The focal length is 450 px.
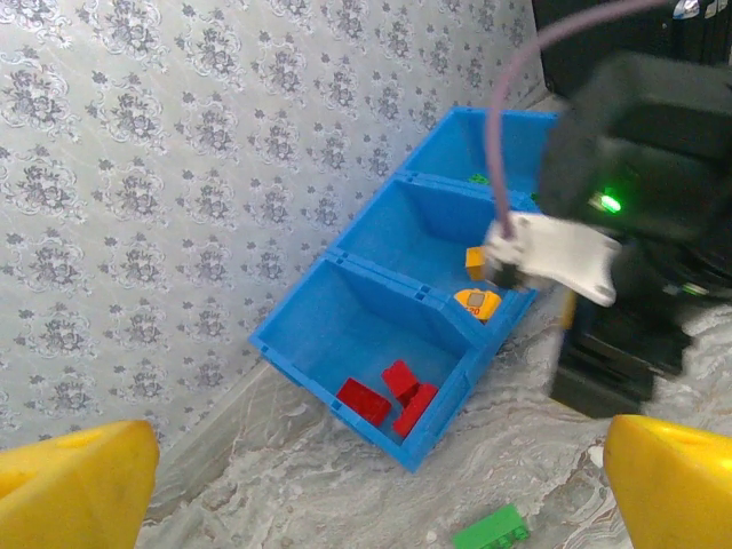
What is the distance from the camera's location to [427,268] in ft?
2.14

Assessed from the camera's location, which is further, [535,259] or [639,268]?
[535,259]

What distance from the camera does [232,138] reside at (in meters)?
0.55

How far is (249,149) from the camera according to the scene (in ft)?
1.87

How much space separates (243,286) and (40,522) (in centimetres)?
59.2

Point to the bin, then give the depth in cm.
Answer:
(287, 343), 58.5 cm

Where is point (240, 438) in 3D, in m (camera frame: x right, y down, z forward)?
(-0.178, 0.222, 0.608)

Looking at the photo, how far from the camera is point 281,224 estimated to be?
0.64 metres

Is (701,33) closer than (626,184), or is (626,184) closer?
(626,184)

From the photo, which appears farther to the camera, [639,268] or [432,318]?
[432,318]

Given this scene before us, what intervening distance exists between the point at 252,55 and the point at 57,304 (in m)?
0.36

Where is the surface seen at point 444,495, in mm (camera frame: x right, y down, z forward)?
(74, 225, 455)

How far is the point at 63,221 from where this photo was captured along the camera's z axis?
47.7 centimetres

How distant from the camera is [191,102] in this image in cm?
50.8

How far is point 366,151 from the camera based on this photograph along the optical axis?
67.7 centimetres

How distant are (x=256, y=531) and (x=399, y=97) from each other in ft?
2.01

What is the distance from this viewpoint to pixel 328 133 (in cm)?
62.8
